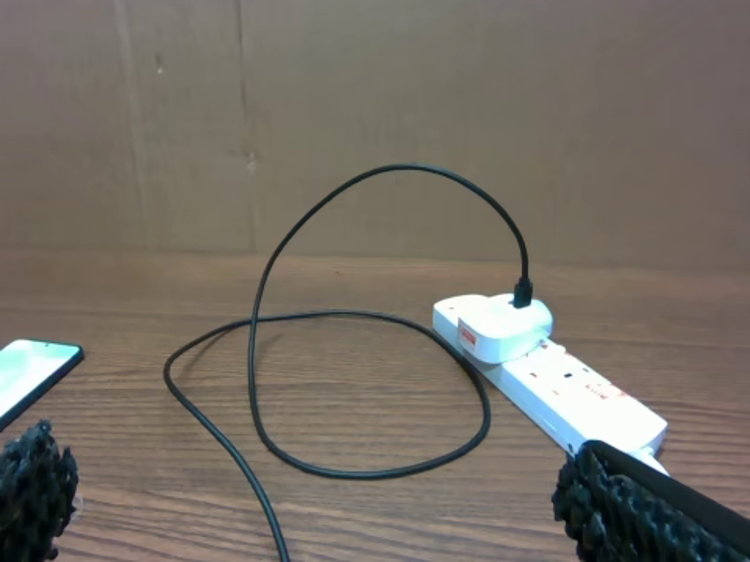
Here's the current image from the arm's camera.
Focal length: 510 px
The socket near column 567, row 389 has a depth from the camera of 35.8cm.
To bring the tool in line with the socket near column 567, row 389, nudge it right.
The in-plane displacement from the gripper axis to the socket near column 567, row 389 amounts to 16.8cm to the right and 14.9cm down.
